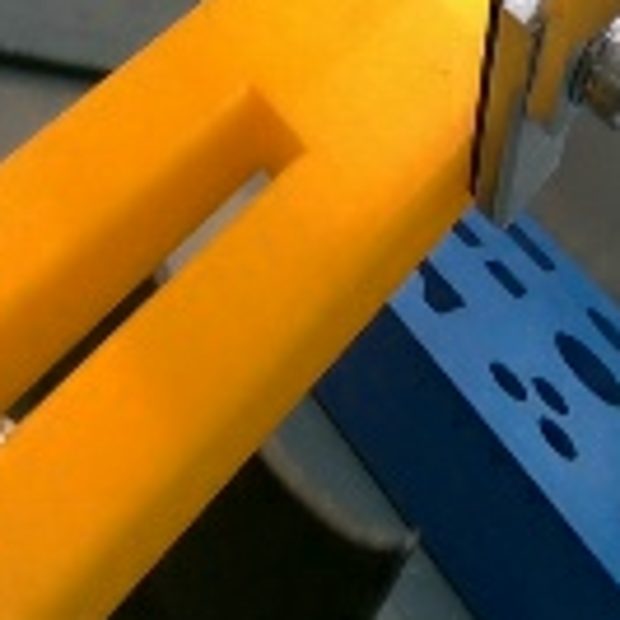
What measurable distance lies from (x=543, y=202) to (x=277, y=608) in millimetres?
444

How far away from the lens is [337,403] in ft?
1.040

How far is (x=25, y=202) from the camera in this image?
0.376 ft

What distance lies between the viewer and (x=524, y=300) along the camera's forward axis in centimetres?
38.1

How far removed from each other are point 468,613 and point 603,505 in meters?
0.061

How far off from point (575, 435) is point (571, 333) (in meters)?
0.090

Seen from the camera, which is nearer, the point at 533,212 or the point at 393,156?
the point at 393,156

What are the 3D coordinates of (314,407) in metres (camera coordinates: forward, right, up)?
(0.320, 0.003, -0.031)

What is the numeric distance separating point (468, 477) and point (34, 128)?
0.756ft

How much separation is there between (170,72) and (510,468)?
193 millimetres

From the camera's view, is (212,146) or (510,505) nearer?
(212,146)

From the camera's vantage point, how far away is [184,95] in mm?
121

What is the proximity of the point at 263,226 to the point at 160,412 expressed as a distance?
0.99 inches

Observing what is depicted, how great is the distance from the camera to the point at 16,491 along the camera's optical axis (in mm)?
100

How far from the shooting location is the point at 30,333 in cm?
11.6

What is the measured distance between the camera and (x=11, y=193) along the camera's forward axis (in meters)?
0.115

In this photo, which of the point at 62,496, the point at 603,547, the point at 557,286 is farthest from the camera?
the point at 557,286

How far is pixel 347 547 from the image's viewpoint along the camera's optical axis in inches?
6.78

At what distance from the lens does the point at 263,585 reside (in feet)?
0.621

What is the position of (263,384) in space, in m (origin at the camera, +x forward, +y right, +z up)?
(0.106, -0.006, -0.008)

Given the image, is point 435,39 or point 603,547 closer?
point 435,39

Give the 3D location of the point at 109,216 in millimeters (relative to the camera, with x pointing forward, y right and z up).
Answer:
(115, -31, 11)

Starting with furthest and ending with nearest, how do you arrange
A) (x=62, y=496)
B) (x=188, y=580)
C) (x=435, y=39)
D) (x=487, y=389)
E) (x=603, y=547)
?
(x=487, y=389) → (x=603, y=547) → (x=188, y=580) → (x=435, y=39) → (x=62, y=496)
